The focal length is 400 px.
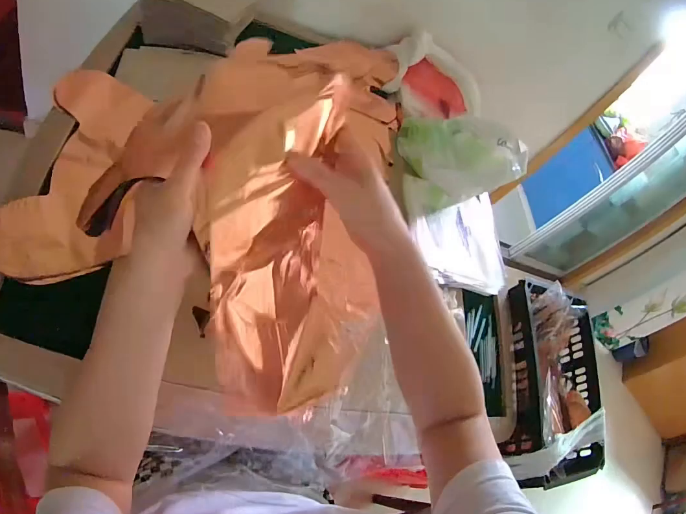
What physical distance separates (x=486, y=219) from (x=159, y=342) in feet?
2.665

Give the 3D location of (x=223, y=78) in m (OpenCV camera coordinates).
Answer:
(-0.102, -0.160, 0.318)

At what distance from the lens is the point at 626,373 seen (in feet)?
8.976

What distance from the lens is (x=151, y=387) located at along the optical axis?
0.918 feet

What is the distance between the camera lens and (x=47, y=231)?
0.401 m

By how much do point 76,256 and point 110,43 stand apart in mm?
460

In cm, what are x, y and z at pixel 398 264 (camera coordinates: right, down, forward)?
(4.9, 0.6, 34.7)

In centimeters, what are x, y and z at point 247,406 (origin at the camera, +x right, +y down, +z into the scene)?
(-9.2, 15.3, 37.7)

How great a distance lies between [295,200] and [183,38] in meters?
0.551

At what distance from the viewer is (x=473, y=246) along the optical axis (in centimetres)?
79.8

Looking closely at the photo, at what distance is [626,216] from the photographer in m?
1.774

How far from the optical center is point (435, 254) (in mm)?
726

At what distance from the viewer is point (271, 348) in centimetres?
37.1

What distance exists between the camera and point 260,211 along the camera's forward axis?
1.035 ft

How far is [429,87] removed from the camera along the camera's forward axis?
0.962 m
